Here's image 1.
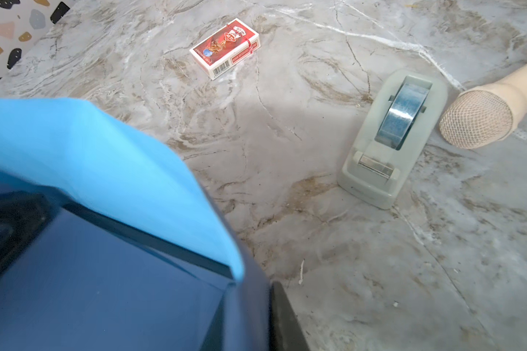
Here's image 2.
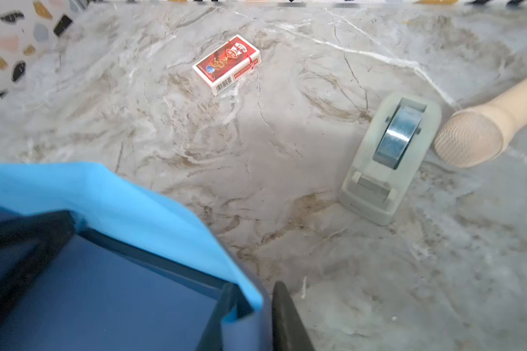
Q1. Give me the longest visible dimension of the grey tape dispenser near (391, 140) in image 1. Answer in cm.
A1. 11.9 cm

